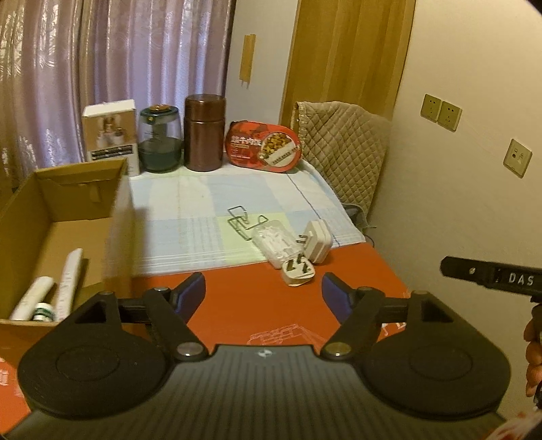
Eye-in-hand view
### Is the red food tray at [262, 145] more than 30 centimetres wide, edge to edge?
no

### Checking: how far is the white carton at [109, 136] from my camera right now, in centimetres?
about 50.3 centimetres

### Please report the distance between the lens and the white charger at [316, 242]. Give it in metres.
about 0.415 metres

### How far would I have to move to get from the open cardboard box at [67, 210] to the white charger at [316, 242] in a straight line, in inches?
about 19.5 inches

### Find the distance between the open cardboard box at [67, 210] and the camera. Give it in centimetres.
about 40.8 centimetres

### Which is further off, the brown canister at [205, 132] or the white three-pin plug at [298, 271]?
the brown canister

